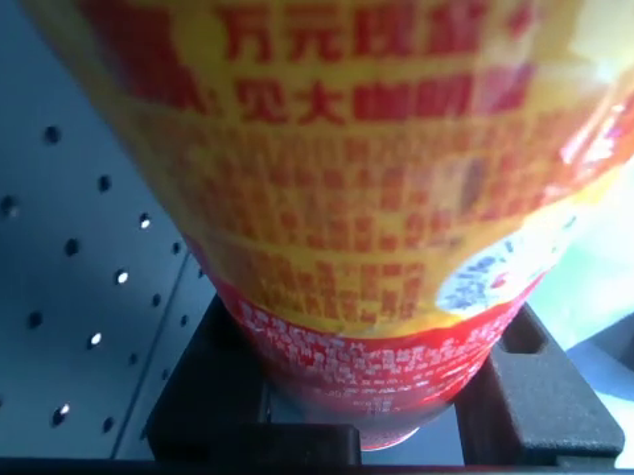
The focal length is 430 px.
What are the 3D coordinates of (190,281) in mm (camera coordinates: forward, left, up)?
(201, 59, -21)

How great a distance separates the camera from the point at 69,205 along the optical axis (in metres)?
0.14

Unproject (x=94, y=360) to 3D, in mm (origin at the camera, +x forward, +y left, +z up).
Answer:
(149, 77, -43)

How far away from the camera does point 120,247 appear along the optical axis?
157 millimetres

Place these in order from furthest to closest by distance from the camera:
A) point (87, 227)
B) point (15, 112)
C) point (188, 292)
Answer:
point (188, 292) → point (87, 227) → point (15, 112)

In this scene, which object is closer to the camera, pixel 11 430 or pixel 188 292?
pixel 11 430

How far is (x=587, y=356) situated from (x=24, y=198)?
23.2 cm

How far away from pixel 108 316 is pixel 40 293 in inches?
1.19

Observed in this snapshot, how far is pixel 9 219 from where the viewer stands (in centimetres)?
11.6

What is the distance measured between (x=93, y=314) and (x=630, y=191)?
27.9 centimetres

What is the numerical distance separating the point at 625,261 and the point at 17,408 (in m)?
0.27

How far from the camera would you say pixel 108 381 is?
156 mm

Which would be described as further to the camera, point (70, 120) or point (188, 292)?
point (188, 292)

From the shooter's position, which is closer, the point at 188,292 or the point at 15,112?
the point at 15,112

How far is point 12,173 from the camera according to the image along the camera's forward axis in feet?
0.38

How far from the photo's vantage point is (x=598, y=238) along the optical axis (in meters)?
0.23

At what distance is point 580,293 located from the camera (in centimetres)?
21.4

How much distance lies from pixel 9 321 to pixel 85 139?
5.9 cm

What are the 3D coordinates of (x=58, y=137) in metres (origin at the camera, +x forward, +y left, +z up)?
(0.129, 0.077, 0.030)

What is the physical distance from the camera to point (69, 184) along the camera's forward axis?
134mm

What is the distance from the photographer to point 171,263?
0.19 metres

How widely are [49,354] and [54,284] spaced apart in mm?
22

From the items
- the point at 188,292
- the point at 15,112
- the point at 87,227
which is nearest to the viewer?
the point at 15,112
